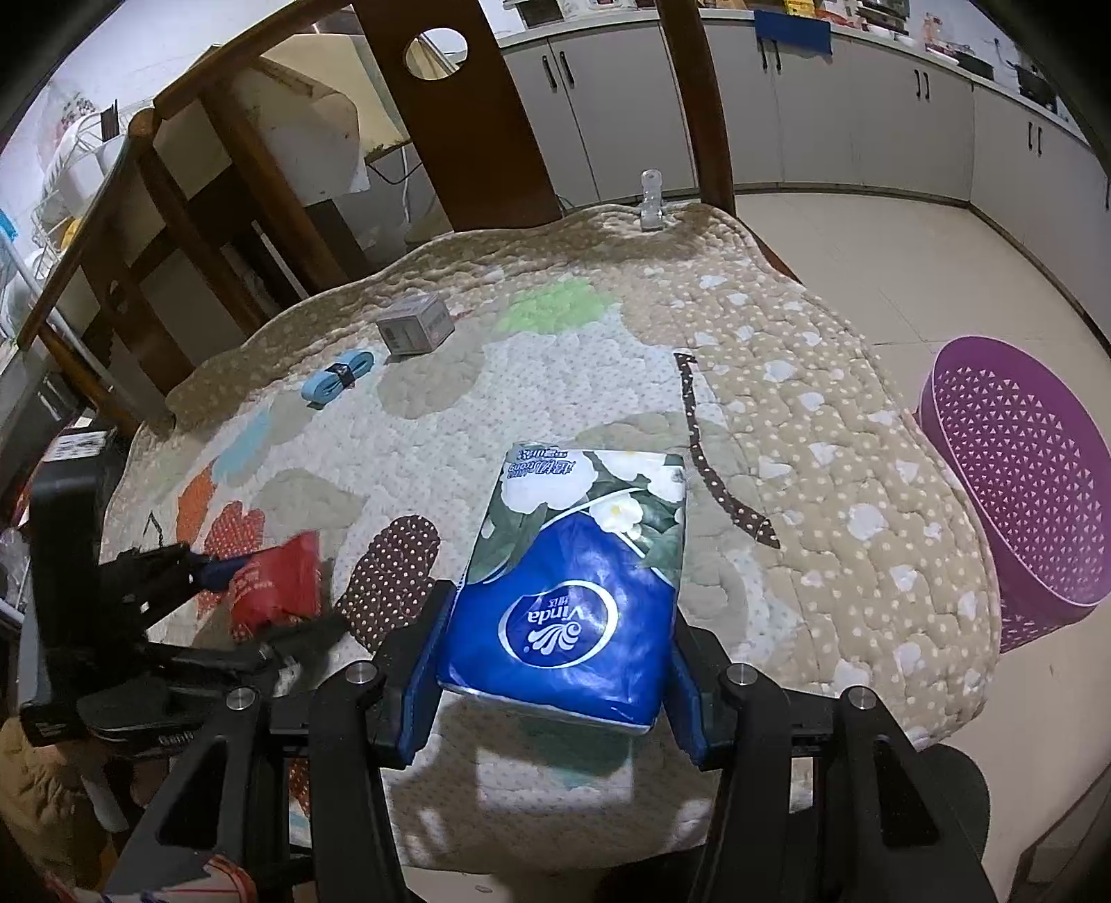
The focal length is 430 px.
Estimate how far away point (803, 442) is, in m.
0.164
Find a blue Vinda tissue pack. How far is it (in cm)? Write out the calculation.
Pixel: (577, 577)
Endpoints: (472, 554), (677, 599)
Size in the image = sqrt((677 - 472)^2 + (599 - 554)^2) = 210 px
Actual size: about 5.0 cm
Distance from the camera = focal length * actual size / size in the image = 430 * 5.0 / 210 = 10.2 cm
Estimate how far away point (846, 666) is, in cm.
10.8
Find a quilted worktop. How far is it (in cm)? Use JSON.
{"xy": [799, 445], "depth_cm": 16.3}
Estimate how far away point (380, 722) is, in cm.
6.4
